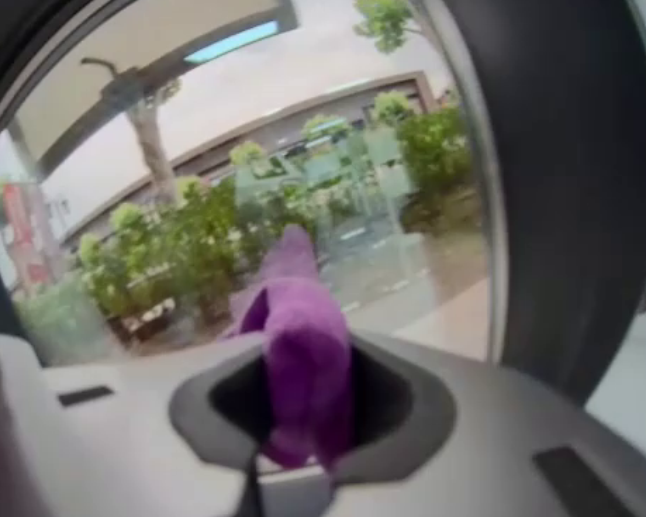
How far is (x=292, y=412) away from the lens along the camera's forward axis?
82mm

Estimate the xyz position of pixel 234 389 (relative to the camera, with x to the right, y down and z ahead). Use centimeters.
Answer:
(-3.0, 4.7, 6.7)

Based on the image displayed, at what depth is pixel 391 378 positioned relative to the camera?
0.232 ft

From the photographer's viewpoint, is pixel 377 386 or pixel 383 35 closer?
pixel 377 386

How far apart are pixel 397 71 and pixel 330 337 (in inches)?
7.04

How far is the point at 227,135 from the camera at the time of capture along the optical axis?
0.122m

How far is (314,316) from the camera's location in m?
0.087

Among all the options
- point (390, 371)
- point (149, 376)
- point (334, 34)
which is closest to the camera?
point (149, 376)

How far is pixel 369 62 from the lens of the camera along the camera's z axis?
11.3 centimetres

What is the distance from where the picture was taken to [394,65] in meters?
0.115

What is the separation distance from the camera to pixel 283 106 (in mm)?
120

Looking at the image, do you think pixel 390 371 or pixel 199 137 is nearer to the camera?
pixel 390 371

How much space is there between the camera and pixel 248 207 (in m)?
0.141

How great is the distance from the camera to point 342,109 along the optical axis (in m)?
0.125

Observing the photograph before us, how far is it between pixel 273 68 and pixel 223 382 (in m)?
0.177

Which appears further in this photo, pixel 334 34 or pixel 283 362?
pixel 334 34

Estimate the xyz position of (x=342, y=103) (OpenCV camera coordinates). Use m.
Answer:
(0.015, -0.106, 0.124)

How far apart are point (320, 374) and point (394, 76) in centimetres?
19.0

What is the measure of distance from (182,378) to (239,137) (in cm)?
13.9

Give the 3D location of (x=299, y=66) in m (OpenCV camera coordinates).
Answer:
(-0.015, -0.131, 0.110)

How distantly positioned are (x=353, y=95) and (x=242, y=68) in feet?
0.267

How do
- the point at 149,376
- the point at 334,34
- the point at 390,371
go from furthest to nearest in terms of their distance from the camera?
the point at 334,34
the point at 390,371
the point at 149,376

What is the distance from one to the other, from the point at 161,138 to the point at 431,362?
20.3 centimetres
